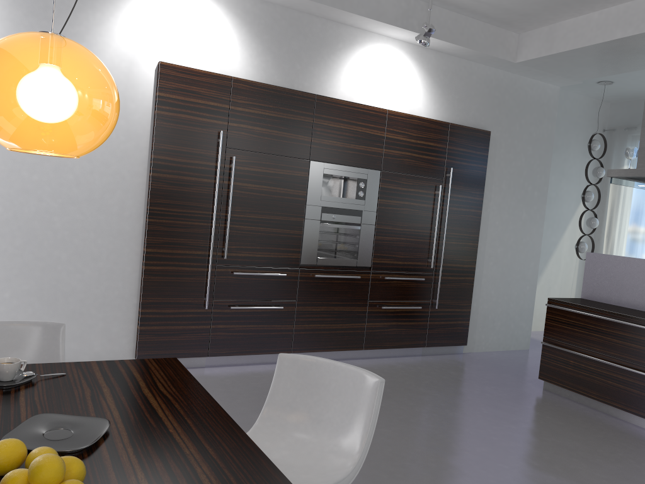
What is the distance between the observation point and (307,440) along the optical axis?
2311mm

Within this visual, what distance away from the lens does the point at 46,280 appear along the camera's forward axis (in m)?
4.21

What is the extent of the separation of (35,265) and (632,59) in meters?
5.65

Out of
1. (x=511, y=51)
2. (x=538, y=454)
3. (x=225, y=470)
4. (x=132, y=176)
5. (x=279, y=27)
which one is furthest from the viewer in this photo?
(x=511, y=51)

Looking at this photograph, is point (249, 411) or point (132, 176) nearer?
point (249, 411)

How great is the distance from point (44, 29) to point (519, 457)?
174 inches

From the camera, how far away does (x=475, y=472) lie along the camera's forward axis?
3295 millimetres

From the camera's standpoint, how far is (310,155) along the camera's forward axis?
5115 millimetres

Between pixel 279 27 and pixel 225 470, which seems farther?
pixel 279 27

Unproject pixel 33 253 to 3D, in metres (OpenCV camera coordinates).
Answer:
(-2.15, 0.08, 4.15)

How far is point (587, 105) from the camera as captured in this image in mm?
8269

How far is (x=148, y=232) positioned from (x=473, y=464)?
2928 millimetres

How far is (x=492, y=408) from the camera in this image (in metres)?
4.49

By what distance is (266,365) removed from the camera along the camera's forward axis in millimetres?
5082

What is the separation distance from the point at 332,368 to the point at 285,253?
2742 mm

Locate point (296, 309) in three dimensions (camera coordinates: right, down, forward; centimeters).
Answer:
(-24, 63, 519)

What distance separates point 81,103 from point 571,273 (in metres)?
8.36

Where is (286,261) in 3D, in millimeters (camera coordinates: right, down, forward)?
(-325, 175, 5100)

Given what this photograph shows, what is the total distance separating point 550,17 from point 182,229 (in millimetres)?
3987

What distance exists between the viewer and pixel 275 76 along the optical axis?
4.94 metres

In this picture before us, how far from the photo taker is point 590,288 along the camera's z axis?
5.30m

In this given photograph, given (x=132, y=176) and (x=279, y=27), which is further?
(x=279, y=27)

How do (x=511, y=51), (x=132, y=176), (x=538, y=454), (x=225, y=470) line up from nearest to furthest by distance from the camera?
(x=225, y=470) < (x=538, y=454) < (x=132, y=176) < (x=511, y=51)
